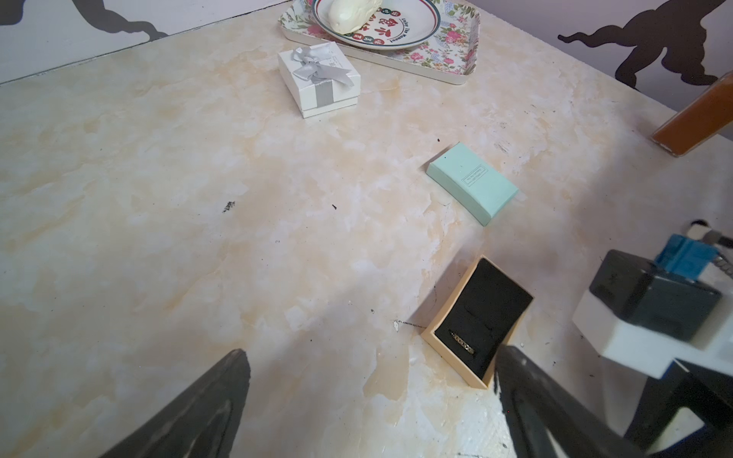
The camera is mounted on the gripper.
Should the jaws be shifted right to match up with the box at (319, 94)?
No.
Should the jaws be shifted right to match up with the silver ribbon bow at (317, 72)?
No.
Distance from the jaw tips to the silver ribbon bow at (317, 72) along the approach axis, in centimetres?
About 26.2cm, forward only.
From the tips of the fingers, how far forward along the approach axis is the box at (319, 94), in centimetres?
25.3cm along the approach axis.
